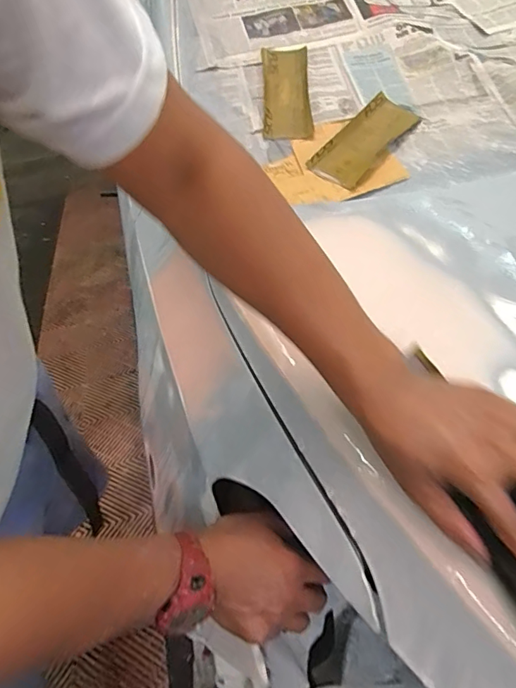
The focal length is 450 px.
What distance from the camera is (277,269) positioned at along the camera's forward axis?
1.081 feet

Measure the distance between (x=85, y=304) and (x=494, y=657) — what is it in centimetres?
208.2

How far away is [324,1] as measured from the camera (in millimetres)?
848

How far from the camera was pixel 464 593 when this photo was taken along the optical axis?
1.209 ft

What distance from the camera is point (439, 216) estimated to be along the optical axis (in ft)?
1.95

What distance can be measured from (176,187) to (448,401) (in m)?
0.26

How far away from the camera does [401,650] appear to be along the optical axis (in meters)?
0.39

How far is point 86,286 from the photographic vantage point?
2256 mm

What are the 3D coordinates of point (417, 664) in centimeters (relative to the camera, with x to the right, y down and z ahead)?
(12.4, 24.2, 37.9)

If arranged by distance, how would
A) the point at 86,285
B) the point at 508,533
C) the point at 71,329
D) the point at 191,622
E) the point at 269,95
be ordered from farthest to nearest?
the point at 86,285
the point at 71,329
the point at 269,95
the point at 191,622
the point at 508,533

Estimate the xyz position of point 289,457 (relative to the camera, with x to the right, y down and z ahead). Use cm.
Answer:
(3.3, 11.0, 47.3)

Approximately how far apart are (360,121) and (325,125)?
6.0cm

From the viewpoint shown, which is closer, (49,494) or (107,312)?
(49,494)

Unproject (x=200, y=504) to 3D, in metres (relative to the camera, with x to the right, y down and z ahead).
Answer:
(-0.062, 0.174, 0.539)

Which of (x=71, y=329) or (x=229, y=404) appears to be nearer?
(x=229, y=404)

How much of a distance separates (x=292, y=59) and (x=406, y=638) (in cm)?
89.0

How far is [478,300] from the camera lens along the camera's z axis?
492 millimetres

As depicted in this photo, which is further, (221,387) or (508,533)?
(221,387)

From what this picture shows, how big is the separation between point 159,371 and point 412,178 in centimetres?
50.8

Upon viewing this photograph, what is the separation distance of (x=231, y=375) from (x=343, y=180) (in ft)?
1.21

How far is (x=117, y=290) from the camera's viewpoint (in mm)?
2206

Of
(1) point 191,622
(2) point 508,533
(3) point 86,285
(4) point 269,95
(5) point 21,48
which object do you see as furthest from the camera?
(3) point 86,285

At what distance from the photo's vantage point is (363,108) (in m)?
0.75
